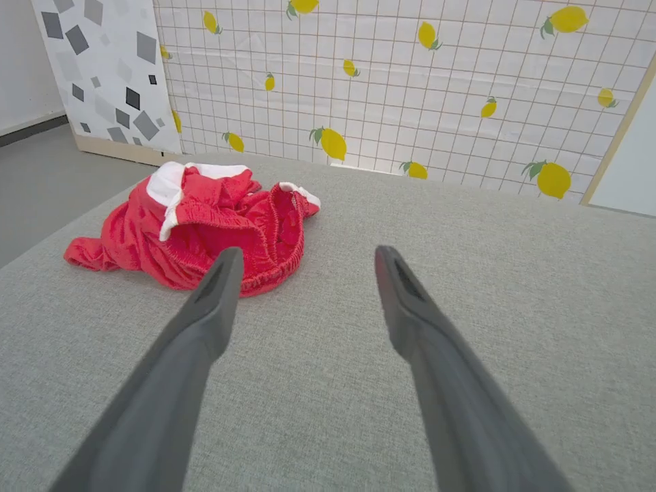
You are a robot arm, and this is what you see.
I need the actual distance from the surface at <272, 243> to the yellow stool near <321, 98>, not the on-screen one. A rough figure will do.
I can't find the yellow stool in this picture.

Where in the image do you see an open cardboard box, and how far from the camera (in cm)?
The camera can't see the open cardboard box from here.

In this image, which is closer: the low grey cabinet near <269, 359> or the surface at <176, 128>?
I can't see the low grey cabinet here.

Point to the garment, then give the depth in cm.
<201, 222>, 22 centimeters

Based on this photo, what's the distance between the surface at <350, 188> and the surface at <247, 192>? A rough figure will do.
16 centimeters

